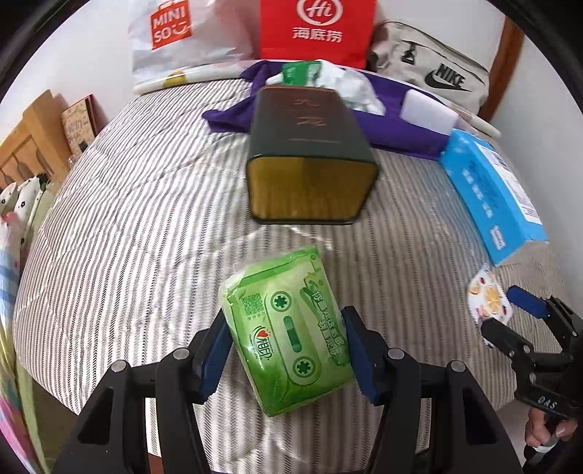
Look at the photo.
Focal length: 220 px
The 3D distance between the spot at column 184, row 377 and the dark box @ column 310, row 160 comes to 11.7 cm.
Depth-wise, of the striped bedspread @ column 128, row 226 and the dark box @ column 310, row 160, the nearer is the dark box.
By my estimate, the green tissue pack @ column 288, row 339 is 9.3 cm from the camera.
Relative to the camera, the spot at column 203, row 389 sits at a depth of 6.5 cm.
Ranking the spot at column 336, row 280 and the spot at column 320, row 164 by depth, the farther comes out as the spot at column 336, row 280.
The spot at column 184, row 377 lies at roughly 6.5 cm from the camera.
